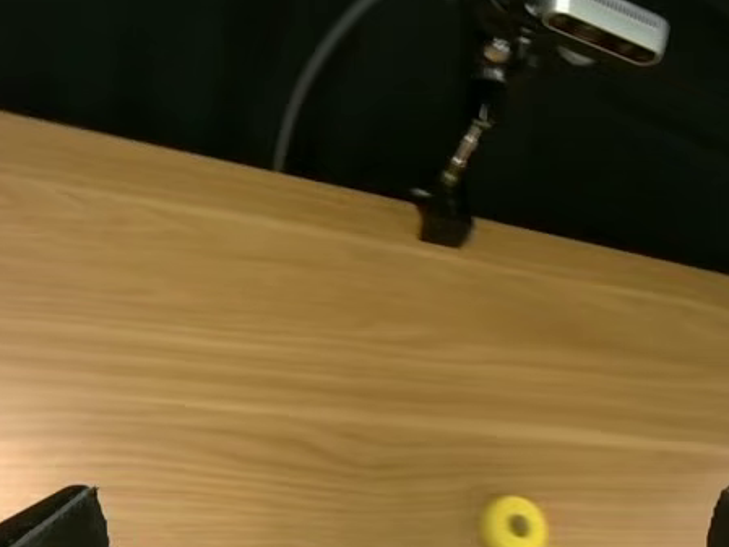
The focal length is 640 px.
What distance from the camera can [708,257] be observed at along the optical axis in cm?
82.6

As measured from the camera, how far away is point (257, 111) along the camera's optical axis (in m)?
0.654

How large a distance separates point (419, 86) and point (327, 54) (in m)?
0.095

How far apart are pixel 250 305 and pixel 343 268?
92 millimetres

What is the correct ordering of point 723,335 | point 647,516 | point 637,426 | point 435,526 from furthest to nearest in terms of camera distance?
point 723,335
point 637,426
point 647,516
point 435,526

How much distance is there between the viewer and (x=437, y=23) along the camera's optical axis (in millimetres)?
580

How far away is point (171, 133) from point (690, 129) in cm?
55.6

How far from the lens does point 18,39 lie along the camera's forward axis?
59.8 centimetres

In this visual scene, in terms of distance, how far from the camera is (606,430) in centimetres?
53.7

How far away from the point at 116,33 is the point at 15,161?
0.158 m

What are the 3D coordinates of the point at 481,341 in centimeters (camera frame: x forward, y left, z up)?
(55.3, -10.3, -6.0)

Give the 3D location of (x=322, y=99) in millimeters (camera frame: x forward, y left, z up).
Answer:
(643, 41, 172)

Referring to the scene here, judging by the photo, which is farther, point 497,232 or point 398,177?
point 398,177

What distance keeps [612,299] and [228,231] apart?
0.389 metres

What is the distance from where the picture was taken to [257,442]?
0.436 metres

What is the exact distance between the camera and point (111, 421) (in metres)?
0.415

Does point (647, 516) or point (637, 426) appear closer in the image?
point (647, 516)

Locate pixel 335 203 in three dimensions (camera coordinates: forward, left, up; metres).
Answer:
(0.598, 0.026, 0.064)

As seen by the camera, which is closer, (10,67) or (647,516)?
(647,516)

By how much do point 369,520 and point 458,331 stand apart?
0.189m

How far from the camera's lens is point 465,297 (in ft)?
1.898

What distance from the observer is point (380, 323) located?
20.86 inches

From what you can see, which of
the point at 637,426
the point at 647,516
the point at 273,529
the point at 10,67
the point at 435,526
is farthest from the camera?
the point at 10,67
